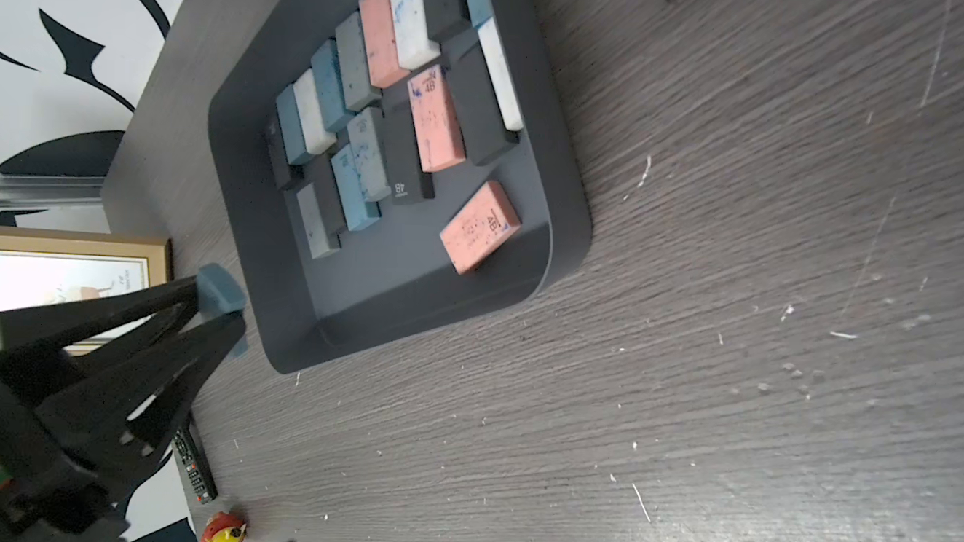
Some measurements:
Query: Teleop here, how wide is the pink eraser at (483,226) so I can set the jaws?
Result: approx. 28 millimetres
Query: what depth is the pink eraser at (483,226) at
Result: approx. 245 millimetres
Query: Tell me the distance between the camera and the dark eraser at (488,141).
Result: approx. 235 millimetres
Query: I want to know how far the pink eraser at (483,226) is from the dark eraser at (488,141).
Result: approx. 38 millimetres
